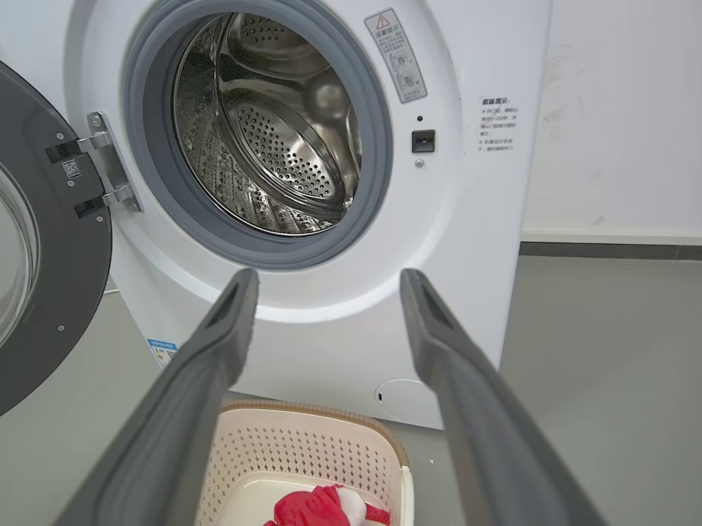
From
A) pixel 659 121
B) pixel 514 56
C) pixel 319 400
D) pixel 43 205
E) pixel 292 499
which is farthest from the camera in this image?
pixel 659 121

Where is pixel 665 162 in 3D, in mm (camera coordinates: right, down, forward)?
(695, -223, 828)

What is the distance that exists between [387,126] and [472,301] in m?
0.222

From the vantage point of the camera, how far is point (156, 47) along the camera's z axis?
0.374m

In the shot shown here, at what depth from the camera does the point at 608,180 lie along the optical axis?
0.869 metres

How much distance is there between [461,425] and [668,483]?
677 mm

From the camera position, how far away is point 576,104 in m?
0.804

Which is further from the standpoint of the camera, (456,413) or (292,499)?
(292,499)

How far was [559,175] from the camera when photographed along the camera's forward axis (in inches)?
34.95

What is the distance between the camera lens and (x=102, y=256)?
0.462 m

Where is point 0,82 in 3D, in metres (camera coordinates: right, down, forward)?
(-0.368, -0.190, 0.335)

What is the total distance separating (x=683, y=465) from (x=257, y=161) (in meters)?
0.927

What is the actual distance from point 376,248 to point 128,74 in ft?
1.180

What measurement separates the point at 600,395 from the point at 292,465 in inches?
21.19

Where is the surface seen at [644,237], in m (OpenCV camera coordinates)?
(0.710, -0.061, 0.912)

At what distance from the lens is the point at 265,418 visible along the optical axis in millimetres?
519

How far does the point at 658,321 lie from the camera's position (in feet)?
2.544

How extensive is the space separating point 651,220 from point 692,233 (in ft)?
0.333

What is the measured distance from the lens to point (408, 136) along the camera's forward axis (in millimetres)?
370

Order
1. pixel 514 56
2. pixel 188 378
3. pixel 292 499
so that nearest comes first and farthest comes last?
pixel 188 378 < pixel 514 56 < pixel 292 499

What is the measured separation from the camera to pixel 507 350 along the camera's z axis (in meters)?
0.747

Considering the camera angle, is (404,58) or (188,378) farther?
(404,58)
